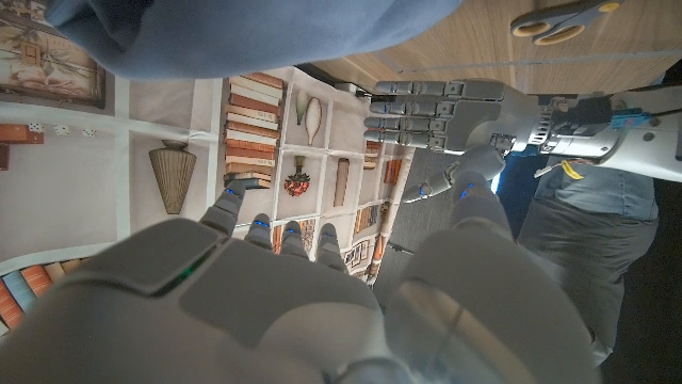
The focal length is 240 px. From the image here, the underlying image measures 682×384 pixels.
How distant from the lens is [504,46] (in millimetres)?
412

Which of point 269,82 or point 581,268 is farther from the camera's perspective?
point 581,268

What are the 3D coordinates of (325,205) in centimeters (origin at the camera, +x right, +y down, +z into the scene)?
(-3.9, 2.4, 83.7)

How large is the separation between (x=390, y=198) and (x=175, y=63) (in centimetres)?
114.6

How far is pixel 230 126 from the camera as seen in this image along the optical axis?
0.524 m

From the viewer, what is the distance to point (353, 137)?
2.882ft

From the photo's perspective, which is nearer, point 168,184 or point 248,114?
point 168,184

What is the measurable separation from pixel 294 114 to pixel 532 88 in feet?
1.972

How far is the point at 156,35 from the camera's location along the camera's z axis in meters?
0.128

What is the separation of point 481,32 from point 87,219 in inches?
27.72

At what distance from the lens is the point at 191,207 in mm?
499

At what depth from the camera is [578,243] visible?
1.004 m

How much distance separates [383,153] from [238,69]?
3.166ft

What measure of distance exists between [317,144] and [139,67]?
1.992 feet

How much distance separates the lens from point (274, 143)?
24.31 inches

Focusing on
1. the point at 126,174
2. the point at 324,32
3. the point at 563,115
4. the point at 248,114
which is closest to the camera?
the point at 324,32

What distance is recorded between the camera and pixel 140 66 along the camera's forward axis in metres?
0.142

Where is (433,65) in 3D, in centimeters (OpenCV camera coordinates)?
(22.2, -28.1, 54.3)

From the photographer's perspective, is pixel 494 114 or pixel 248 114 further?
pixel 248 114

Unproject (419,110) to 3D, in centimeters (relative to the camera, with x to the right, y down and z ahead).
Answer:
(11.5, -11.2, 32.7)

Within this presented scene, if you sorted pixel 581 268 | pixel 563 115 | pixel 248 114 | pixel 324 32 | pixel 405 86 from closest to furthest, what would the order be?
pixel 324 32, pixel 563 115, pixel 405 86, pixel 248 114, pixel 581 268

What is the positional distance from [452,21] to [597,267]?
1185mm

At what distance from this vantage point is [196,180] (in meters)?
0.495
